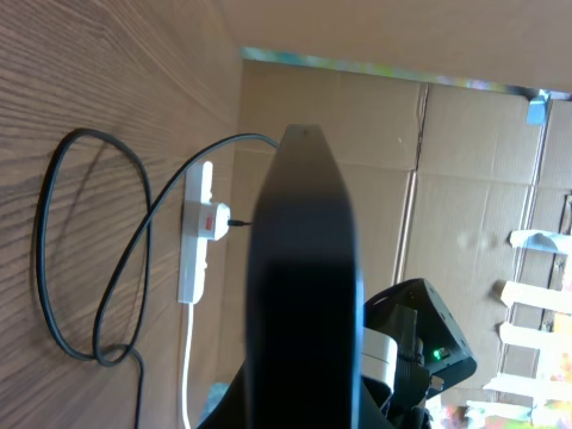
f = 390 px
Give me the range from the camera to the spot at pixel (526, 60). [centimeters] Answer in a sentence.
It's about 71.7cm away.
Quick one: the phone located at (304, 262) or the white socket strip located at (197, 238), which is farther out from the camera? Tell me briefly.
Looks like the white socket strip.
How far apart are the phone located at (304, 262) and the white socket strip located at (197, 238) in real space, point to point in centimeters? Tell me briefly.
Straight line: 52.1cm.
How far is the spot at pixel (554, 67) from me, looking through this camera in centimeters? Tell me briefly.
Maybe 73.4cm.
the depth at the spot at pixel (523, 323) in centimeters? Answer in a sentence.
That's 99.8cm.
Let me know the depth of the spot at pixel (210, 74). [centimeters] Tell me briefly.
Somewhere near 61.5cm.
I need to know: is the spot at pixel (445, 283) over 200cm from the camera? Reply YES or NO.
NO
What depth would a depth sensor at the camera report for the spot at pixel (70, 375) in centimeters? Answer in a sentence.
That's 29.2cm.
